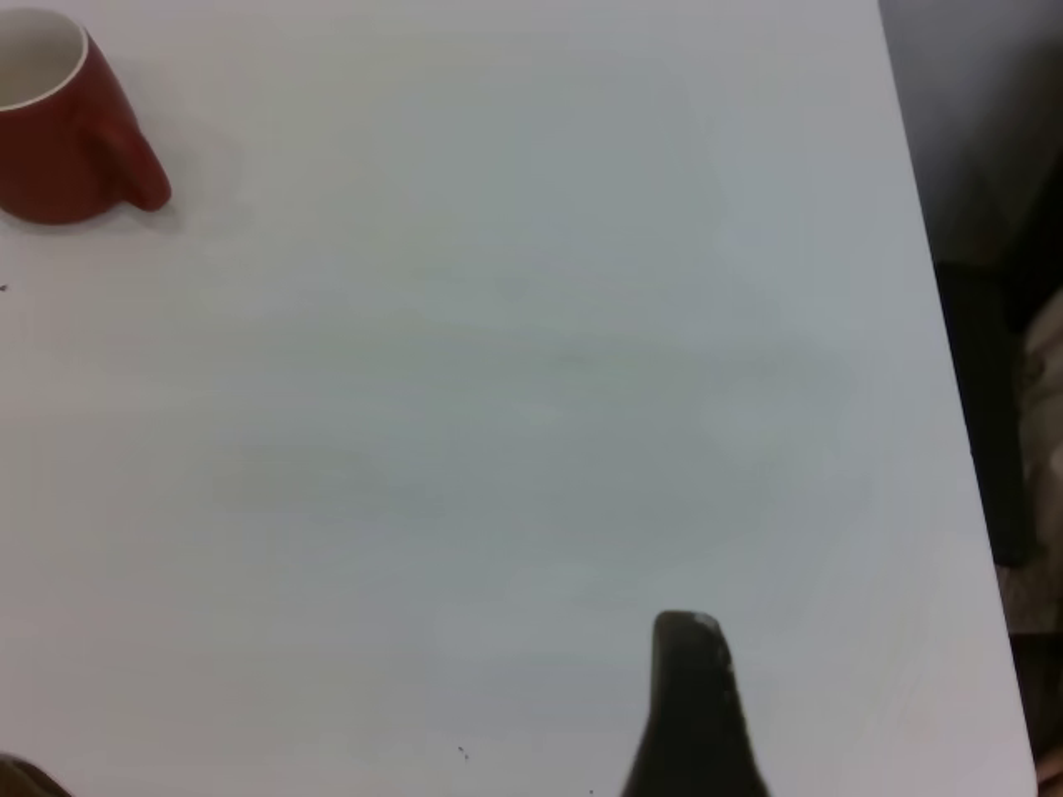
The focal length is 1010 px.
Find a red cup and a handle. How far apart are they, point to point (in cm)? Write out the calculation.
Red cup: pixel (75, 153), depth ≈ 52.9 cm
Handle: pixel (145, 183), depth ≈ 55.1 cm
Offset across the image ≈ 3.0 cm
Depth offset = 55.1 - 52.9 = 2.2 cm
Straight-line distance = √(offset across the image² + depth offset²) = √(3.0² + 2.2²) = 3.7 cm
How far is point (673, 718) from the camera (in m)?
0.099
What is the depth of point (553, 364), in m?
0.541
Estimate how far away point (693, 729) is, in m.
0.097
